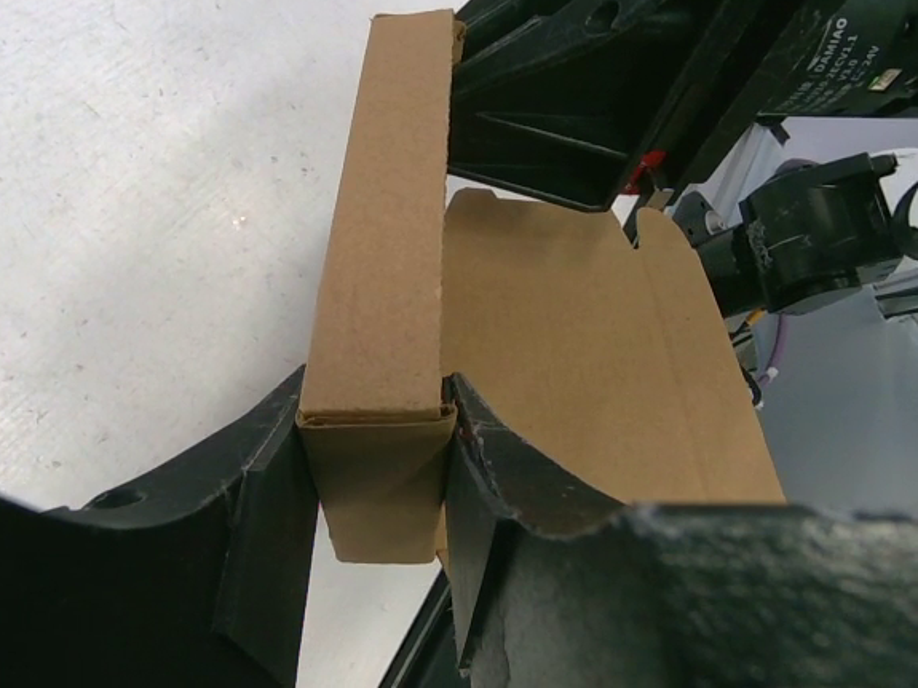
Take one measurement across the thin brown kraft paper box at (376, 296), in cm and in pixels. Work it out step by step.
Real span ≈ 14.6 cm
Edges: (376, 562), (378, 18)
Apparent span = √((378 - 376)² + (562 - 18)²) = 544 px
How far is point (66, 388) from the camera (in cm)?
25.7
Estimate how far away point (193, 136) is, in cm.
31.9
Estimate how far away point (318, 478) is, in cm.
12.0
